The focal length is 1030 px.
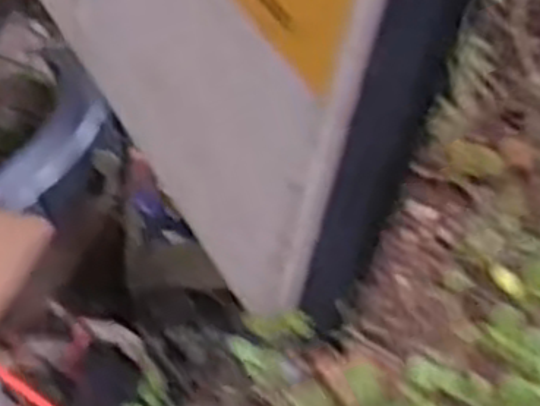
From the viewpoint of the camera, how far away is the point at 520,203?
1.401 metres

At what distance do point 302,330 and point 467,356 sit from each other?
182 mm

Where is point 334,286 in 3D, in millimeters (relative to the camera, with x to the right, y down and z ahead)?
(69, 91, 1135)

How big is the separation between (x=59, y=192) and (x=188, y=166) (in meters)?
0.399

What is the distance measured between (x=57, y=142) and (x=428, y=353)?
76.1cm

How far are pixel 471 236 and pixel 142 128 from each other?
635 millimetres

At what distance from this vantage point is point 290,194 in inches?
42.34

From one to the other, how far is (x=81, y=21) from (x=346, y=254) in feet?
1.785

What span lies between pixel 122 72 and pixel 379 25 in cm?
53.8

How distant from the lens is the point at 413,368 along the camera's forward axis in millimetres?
1133

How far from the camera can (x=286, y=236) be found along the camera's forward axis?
111.5 centimetres

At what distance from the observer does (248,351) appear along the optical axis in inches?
42.38

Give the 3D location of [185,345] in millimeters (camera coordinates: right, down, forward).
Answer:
(-127, 213, 1541)

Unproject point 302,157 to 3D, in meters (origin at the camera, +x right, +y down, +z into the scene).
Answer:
(0.031, -0.044, 1.028)

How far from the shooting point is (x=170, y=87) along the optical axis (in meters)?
1.212

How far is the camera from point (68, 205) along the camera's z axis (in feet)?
5.212

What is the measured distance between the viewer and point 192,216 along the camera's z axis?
126.6 centimetres

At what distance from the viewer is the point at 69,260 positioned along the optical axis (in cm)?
160.9
